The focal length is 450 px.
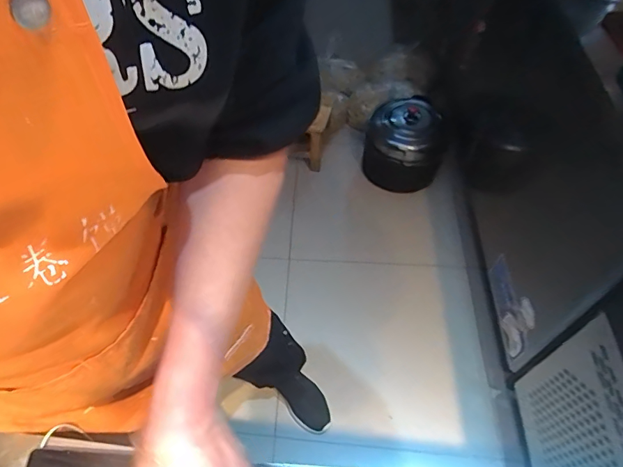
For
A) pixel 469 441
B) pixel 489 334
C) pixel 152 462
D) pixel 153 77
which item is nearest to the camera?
pixel 153 77

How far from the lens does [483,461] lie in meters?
1.229

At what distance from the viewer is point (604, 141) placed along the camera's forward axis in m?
0.896

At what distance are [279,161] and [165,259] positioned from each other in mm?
176

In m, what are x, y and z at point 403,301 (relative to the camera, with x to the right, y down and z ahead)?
(0.310, 0.242, 1.641)

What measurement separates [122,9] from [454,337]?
1470 mm

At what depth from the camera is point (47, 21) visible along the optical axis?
169 millimetres

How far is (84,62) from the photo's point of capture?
0.617 ft

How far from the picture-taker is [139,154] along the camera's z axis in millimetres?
247

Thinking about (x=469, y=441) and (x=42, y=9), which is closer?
(x=42, y=9)

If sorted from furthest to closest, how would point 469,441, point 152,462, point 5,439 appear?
point 469,441, point 5,439, point 152,462

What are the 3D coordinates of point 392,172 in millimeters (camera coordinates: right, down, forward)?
(295, -226, 1793)

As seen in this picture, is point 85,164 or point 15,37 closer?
point 15,37

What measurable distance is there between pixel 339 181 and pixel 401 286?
500mm

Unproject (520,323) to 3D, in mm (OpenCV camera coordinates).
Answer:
(492, 220, 1168)

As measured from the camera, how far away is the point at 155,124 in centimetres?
24.6

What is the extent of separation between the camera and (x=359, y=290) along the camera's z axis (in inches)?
67.12

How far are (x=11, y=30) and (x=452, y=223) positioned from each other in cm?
161.9

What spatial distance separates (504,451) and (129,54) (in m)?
1.339

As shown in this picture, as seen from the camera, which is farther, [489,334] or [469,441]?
[489,334]

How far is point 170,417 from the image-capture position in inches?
13.26

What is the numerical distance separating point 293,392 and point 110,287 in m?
1.014

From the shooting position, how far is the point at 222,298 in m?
0.364
